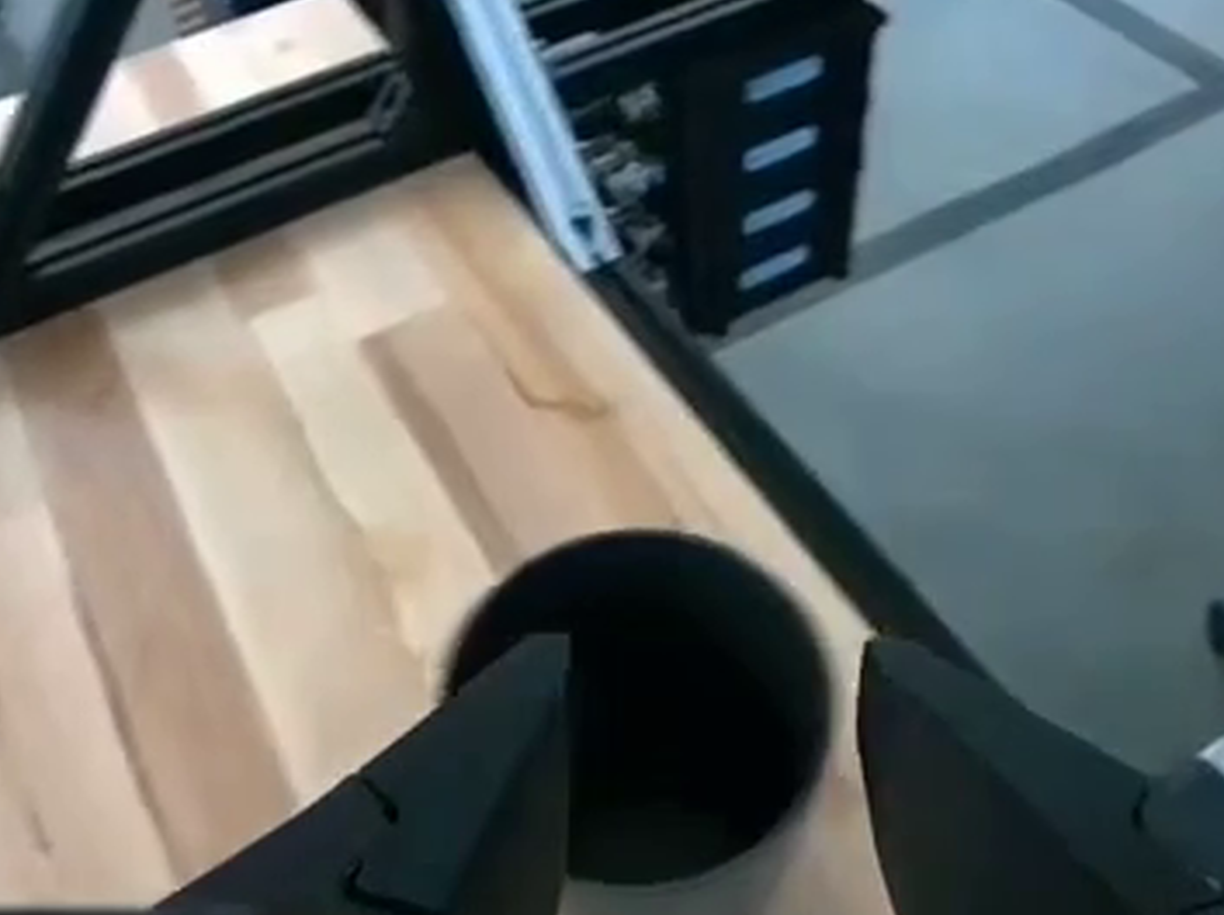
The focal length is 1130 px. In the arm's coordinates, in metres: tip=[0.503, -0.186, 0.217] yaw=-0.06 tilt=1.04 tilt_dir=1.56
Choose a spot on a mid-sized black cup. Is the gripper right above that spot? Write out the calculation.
Mid-sized black cup: pixel (698, 660)
Spot straight below the gripper: below the picture
Error right in the picture ≈ -0.006 m
Error up in the picture ≈ 0.081 m
Picture right, in the arm's axes = (cos(yaw), sin(yaw)) = (cos(-0.06), sin(-0.06)) = (0.998, -0.060)
Picture up, in the arm's axes = (-sin(yaw), cos(yaw)) = (0.060, 0.998)
Move = error right × picture right + error up × picture up = -0.006 × (0.998, -0.060) + 0.081 × (0.060, 0.998) = (-0.001, 0.081) m
New position = tip + move = (0.503, -0.186) + (-0.001, 0.081) = (0.502, -0.105) m
Length of the move = √((-0.001)² + 0.081²) = 0.081 m
Lined up (within 0.02 m)? 0.081 ≥ 0.02, so no
